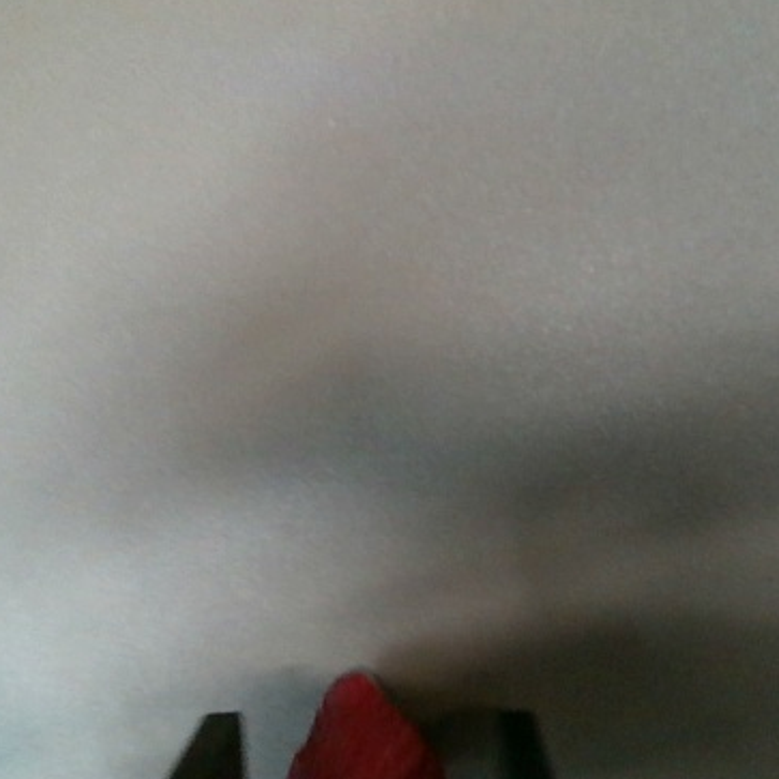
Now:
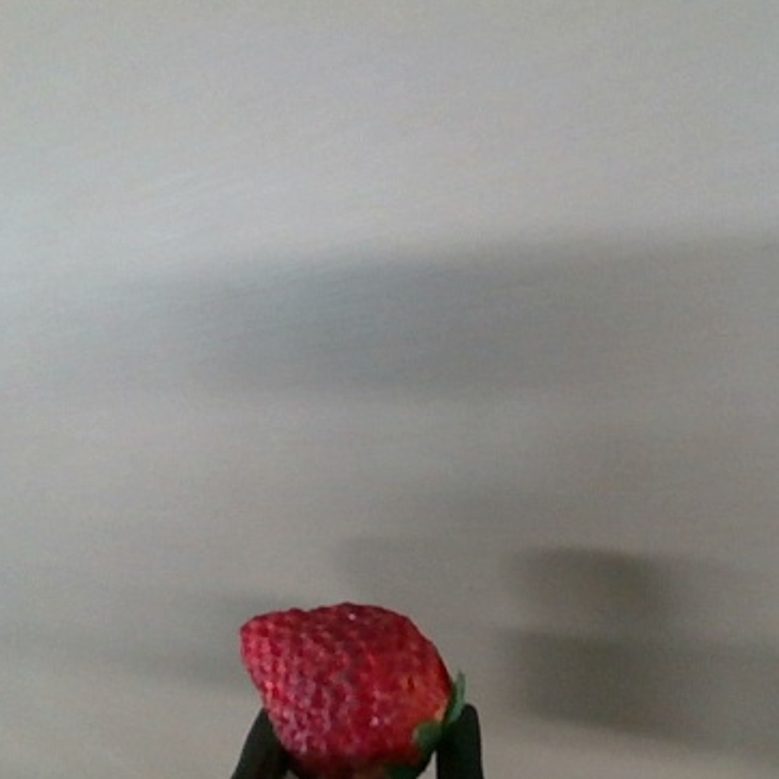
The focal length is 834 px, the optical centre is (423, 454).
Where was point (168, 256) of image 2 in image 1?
out of view
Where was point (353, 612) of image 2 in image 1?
moved
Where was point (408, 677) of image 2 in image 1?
moved
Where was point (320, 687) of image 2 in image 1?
moved
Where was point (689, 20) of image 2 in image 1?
out of view
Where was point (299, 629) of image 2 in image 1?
moved
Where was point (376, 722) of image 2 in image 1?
moved
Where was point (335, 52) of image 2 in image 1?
out of view
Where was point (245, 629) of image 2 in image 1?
moved
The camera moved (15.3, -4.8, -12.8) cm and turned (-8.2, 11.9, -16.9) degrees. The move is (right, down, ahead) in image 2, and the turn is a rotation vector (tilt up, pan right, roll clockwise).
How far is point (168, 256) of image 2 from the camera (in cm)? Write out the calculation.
Match in image 1: out of view, so can't triangulate
Depth by eye ~ 21.1 cm
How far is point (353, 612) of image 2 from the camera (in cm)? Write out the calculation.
Match in image 1: it moved, so can't triangulate
Depth by eye ~ 15.5 cm
